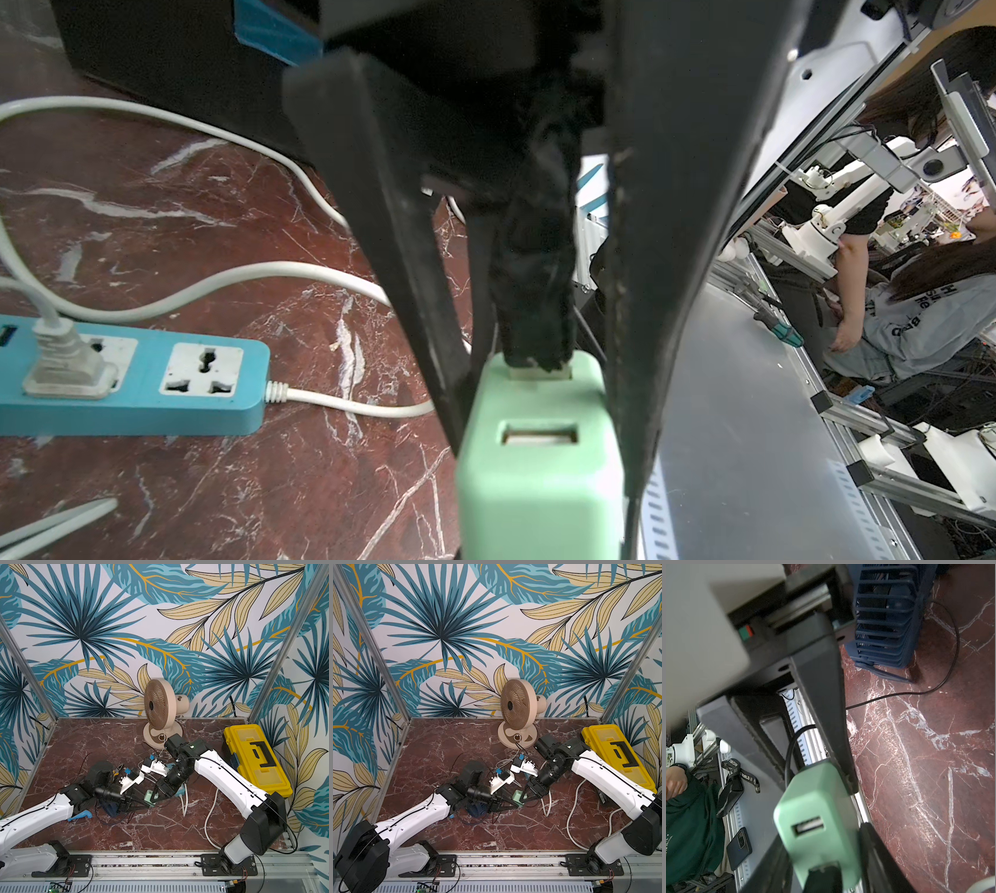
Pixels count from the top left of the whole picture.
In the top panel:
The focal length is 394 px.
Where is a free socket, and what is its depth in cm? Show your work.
Position in the image: (203, 368)
Endpoints: (200, 396), (203, 345)
Size in pixels = √((203 − 200)² + (396 − 345)²) = 51 px
Actual size ≈ 3.2 cm
Distance from the camera = focal length × actual size ÷ size in pixels = 394 × 3.2 ÷ 51 = 24.7 cm
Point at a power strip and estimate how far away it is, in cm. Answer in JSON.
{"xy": [129, 404], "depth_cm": 20.9}
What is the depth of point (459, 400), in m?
0.084
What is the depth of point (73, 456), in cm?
20.9
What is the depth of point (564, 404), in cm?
7.0
